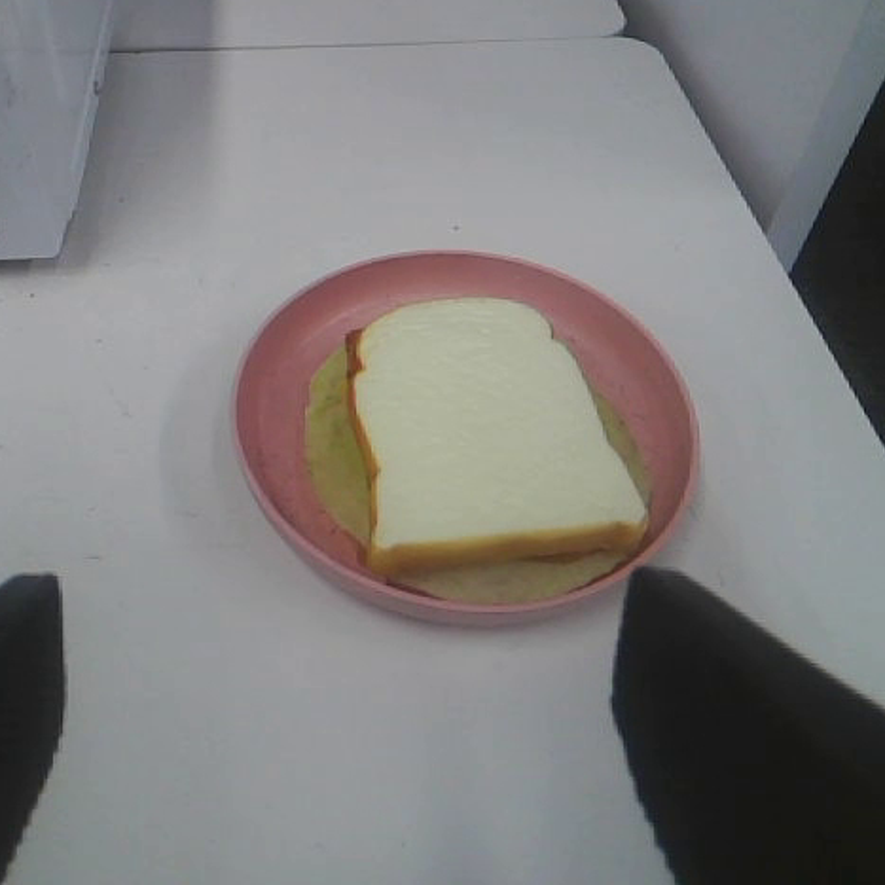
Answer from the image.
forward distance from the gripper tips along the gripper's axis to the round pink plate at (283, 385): 323 mm
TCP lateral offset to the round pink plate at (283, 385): Left 21 mm
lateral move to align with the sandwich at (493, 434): Right 68 mm
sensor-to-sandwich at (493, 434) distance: 388 mm
